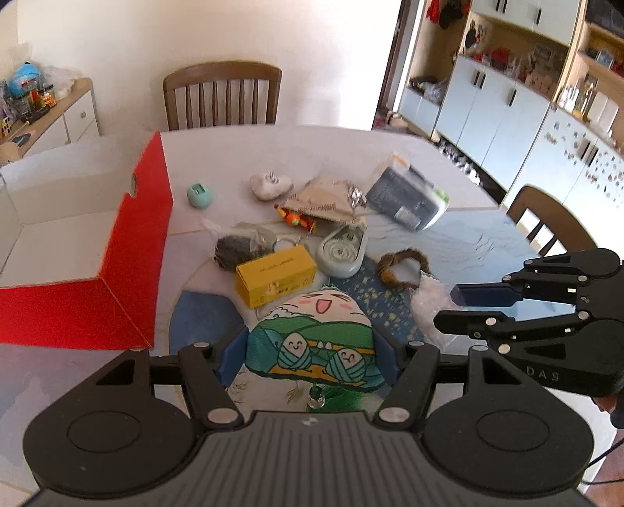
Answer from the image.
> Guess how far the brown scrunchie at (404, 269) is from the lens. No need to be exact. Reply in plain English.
33 cm from the camera.
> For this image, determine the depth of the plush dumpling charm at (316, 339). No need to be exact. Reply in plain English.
Somewhere near 14 cm.
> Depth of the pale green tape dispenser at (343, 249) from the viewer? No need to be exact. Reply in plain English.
I'd estimate 32 cm.
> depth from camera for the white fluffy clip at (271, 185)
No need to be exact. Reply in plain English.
36 cm or so.
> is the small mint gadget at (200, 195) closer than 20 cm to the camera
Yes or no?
no
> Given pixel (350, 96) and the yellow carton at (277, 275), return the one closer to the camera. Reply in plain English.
The yellow carton at (277, 275), it seems.
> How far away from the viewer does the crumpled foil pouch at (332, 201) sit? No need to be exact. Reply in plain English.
Maybe 33 cm.
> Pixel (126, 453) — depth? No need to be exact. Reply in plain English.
Somewhere near 4 cm.
